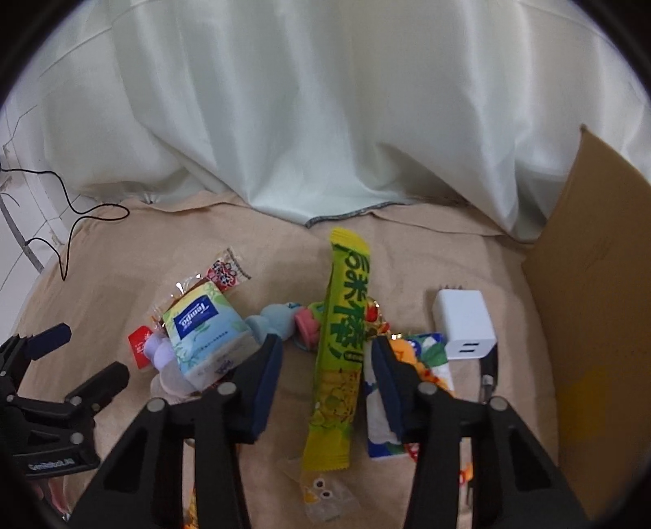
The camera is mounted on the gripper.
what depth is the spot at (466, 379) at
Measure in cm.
Depth: 14.6 cm.

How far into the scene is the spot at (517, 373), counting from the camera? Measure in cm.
Approximately 14.1 cm.

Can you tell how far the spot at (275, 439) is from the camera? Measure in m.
Maybe 0.134 m.

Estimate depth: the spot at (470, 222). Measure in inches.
Looks like 9.5 in.

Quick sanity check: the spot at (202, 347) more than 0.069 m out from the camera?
Yep.

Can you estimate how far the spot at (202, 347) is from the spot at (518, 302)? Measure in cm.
25.9 cm or so.

